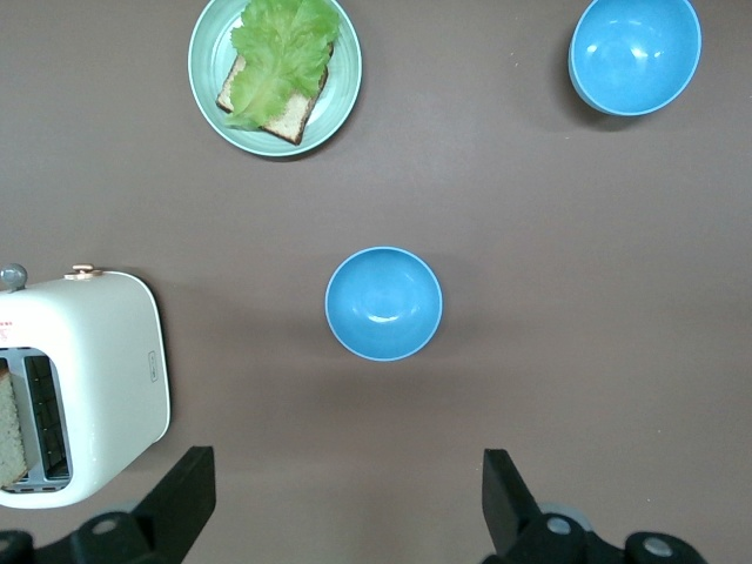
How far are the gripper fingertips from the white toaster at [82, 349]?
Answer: about 38.2 cm
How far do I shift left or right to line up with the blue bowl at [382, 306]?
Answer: right by 1.3 cm
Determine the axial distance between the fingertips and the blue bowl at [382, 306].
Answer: about 40.0 cm
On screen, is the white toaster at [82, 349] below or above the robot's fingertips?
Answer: above
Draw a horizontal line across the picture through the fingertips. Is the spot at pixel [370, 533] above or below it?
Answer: below
